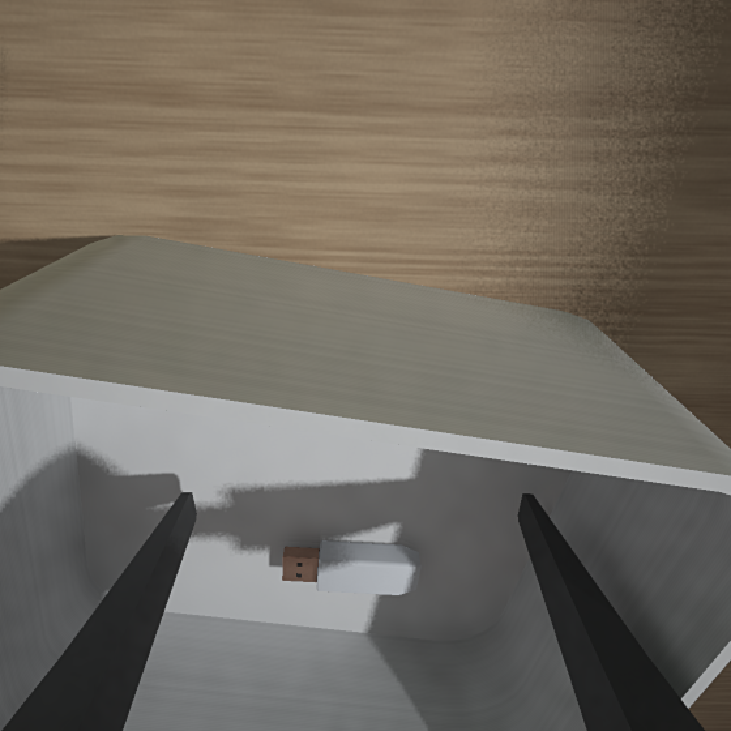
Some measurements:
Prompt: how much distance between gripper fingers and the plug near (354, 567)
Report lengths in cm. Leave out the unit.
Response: 2.7

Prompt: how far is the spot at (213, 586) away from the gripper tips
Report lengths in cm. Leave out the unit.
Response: 7.2

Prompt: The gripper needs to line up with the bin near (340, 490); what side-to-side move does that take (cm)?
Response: left 0.6

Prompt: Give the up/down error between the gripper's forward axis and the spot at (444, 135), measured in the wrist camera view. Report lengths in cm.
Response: up 10.2

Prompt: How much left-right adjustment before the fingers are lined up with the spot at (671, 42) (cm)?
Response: right 6.9

